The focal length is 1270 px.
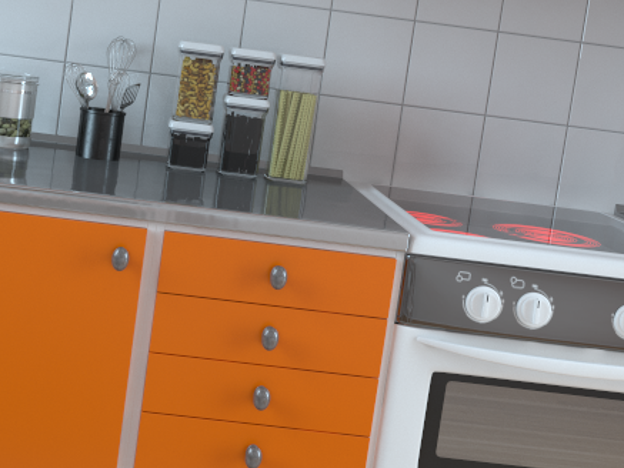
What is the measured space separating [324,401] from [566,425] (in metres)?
0.42

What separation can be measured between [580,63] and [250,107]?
785 mm

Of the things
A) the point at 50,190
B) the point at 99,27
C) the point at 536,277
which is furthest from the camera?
the point at 99,27

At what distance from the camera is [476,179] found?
287 centimetres

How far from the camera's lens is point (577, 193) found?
9.56ft

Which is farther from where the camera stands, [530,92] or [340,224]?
[530,92]

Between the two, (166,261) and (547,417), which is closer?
(166,261)

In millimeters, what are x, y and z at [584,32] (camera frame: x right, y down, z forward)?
(598, -448, 2849)

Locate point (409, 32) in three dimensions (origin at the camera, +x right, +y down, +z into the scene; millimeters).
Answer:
(212, -444, 2791)

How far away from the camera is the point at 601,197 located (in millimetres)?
2923

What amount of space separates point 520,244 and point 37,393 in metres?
0.87

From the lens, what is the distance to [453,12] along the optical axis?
110 inches

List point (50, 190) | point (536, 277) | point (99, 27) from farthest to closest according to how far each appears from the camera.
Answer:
point (99, 27), point (536, 277), point (50, 190)

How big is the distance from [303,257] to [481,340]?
0.34 meters

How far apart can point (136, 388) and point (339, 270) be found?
40 centimetres

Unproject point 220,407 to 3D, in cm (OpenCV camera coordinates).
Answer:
(-16, 30, 218)

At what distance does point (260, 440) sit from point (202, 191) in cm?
45

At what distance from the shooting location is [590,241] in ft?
7.84

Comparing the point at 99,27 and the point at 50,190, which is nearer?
the point at 50,190

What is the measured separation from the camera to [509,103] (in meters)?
2.85

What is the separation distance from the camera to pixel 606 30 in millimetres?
2854

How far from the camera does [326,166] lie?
2818 mm

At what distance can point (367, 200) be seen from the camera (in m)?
2.51
